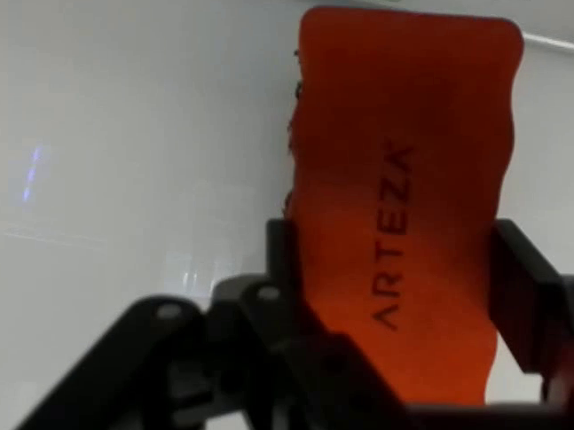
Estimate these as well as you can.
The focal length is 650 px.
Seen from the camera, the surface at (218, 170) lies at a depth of 24.3 cm.
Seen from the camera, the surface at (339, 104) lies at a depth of 15.7 cm.
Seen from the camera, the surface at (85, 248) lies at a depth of 24.7 cm.
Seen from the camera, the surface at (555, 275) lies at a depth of 13.6 cm.
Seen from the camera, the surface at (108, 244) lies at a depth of 24.7 cm.
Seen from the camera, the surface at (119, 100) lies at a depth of 23.5 cm.
